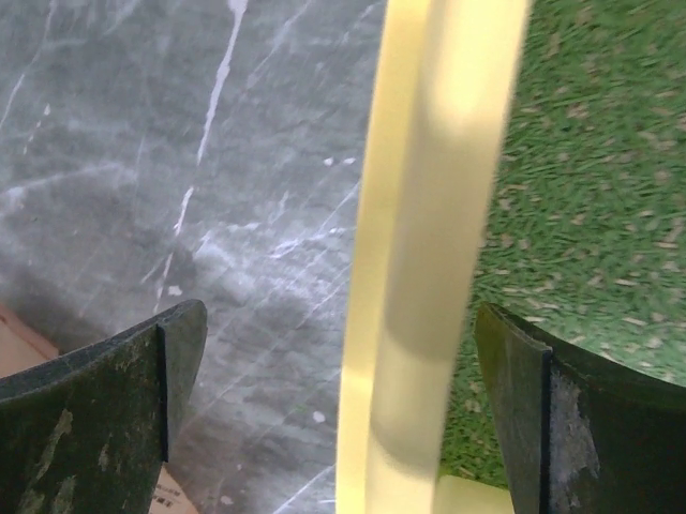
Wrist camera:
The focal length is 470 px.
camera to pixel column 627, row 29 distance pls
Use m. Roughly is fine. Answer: 0.18 metres
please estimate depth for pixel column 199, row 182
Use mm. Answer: 258 millimetres
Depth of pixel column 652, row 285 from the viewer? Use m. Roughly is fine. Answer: 0.19 metres
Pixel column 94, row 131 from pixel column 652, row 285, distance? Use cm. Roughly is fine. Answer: 30 centimetres
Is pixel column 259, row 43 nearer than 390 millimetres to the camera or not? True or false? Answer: true
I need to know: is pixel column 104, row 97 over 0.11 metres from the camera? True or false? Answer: true
